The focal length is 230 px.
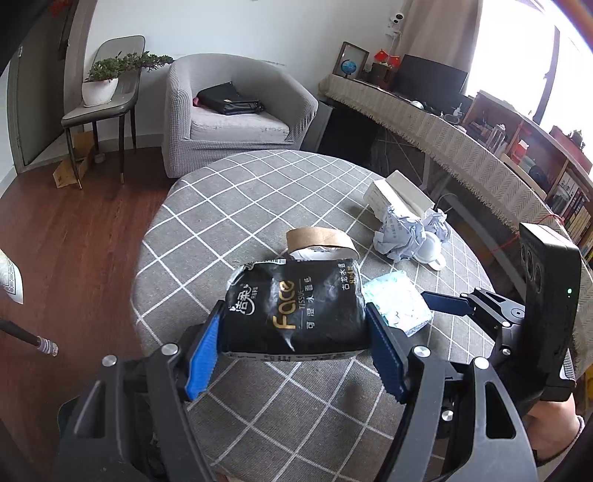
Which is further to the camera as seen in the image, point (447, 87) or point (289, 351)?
point (447, 87)

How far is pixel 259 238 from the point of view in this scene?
0.205 meters

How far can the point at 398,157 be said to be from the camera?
1.398 meters

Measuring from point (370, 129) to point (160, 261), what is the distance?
1705 millimetres

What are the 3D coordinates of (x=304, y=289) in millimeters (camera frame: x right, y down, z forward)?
(5, 21, 110)

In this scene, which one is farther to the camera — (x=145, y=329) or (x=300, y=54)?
(x=300, y=54)

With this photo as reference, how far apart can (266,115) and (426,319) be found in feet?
3.838

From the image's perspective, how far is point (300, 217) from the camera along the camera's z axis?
24.3 cm

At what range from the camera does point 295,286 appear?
0.111 meters

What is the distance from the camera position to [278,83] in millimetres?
1003

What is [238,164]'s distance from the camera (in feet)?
0.914

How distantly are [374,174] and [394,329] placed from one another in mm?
390

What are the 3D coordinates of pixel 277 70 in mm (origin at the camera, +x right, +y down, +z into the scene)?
(-103, -1014, 1027)

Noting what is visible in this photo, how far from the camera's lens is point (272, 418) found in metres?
0.105

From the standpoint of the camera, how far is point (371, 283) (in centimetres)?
18.0

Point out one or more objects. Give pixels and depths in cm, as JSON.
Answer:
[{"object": "round grey checked table", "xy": [230, 208], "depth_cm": 22.1}, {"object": "black tissue pack", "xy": [293, 308], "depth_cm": 10.3}]

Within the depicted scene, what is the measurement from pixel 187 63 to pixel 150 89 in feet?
1.230

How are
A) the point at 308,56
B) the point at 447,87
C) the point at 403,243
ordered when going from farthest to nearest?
the point at 308,56 > the point at 447,87 > the point at 403,243
